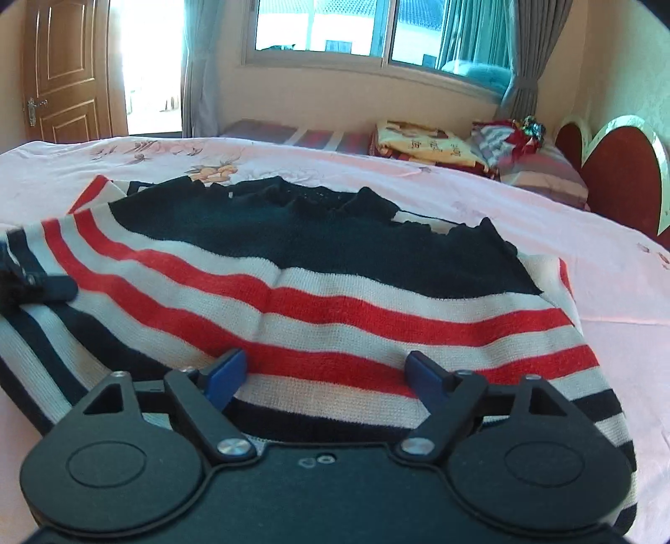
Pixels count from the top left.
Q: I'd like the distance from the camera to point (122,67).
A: about 158 centimeters
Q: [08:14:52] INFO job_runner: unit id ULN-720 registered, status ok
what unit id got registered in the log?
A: ULN-720
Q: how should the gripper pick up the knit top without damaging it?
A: pinch a fold of the fabric gently and lift slowly so the knit doesn't stretch or snag.
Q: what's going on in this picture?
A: a black two-fingered gripper is over a striped knit top spread out on a bed with a pink sheet, in a bedroom with a window and a wooden door.
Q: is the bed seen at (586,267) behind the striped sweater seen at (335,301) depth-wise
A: yes
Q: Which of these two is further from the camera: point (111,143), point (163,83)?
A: point (163,83)
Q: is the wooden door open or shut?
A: the wooden door is open, with bright light coming through the doorway.
